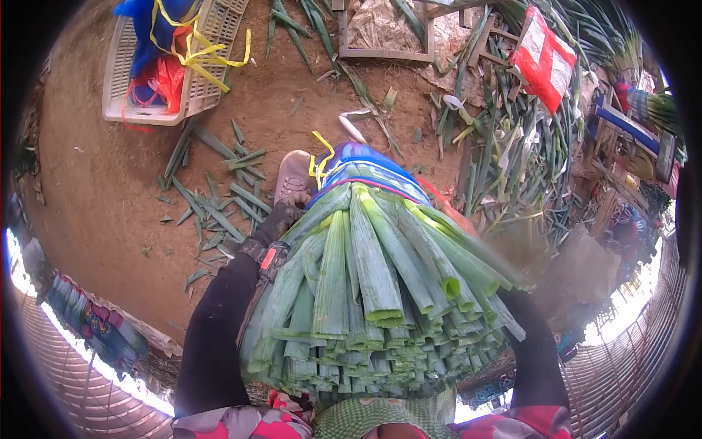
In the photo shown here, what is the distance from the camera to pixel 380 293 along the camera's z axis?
17.6 centimetres

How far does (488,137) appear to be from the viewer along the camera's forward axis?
72.7 cm

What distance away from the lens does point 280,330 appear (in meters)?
0.224

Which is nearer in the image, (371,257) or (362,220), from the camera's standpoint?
(371,257)

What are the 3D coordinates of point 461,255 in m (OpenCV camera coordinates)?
(0.125, 0.041, 0.230)

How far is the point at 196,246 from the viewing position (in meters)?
0.870

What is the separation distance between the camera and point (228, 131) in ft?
2.137

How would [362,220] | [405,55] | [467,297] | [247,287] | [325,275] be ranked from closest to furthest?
[467,297] → [325,275] → [362,220] → [247,287] → [405,55]

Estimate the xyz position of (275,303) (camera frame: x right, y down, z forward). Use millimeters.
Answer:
(-95, 109, 263)

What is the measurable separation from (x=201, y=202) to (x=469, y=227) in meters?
0.921

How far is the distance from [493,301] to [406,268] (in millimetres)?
169

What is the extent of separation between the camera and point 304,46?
531 mm

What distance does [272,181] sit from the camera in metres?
0.782

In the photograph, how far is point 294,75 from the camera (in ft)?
1.914

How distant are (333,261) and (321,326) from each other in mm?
84

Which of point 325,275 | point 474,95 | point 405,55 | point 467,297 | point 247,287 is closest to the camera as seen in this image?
point 467,297

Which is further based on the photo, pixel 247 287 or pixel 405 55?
pixel 405 55

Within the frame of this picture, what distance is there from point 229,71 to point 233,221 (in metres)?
0.589

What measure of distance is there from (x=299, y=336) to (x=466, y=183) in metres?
0.872

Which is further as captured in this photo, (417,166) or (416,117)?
(417,166)

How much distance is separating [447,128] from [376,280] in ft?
2.377

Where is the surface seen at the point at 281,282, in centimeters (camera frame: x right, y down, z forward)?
(-9.5, 8.9, 29.1)

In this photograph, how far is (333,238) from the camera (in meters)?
0.296
